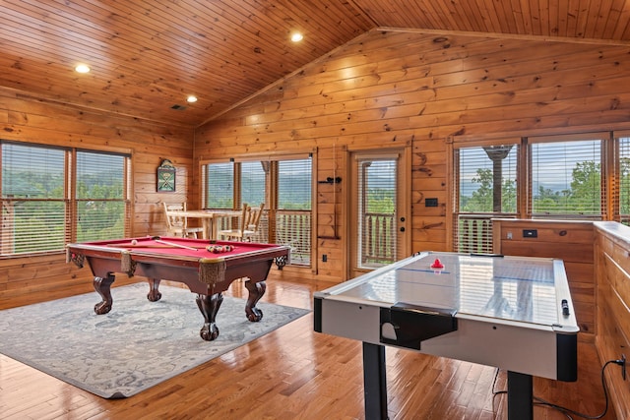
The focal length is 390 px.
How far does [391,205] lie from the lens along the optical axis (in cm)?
562

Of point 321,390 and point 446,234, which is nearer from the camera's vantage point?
point 321,390

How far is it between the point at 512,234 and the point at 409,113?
7.77 feet

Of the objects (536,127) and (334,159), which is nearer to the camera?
(536,127)

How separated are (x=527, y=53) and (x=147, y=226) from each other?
242 inches

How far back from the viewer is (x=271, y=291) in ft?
17.4

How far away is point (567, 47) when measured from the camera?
4.38 metres

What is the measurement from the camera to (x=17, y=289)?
5113 millimetres

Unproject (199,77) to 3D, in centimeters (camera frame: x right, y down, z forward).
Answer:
(-168, -194, 574)

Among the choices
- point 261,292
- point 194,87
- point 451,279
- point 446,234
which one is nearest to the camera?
point 451,279

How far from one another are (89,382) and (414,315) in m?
2.31

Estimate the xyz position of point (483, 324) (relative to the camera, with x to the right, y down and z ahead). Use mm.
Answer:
(587, 397, 1371)

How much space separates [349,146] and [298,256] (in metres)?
1.95

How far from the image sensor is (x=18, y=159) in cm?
516

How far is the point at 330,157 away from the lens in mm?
5992

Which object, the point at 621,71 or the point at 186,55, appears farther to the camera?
the point at 186,55

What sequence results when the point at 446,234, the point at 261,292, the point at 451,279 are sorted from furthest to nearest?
1. the point at 446,234
2. the point at 261,292
3. the point at 451,279

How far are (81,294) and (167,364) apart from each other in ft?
9.44

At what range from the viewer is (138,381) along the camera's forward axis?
2.63 metres

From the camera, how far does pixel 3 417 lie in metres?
2.18

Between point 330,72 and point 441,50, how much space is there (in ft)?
5.43

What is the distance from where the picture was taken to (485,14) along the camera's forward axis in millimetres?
4156

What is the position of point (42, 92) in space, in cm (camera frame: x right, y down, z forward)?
(-362, -156, 525)
